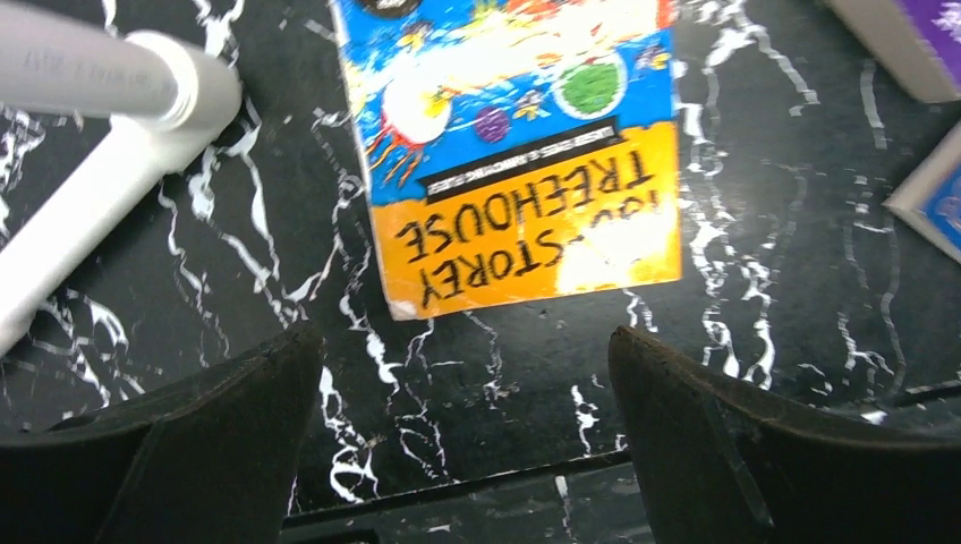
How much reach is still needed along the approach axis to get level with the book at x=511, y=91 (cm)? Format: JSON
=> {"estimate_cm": 10.0}
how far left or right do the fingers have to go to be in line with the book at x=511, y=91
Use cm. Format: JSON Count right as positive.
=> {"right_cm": 1.8}
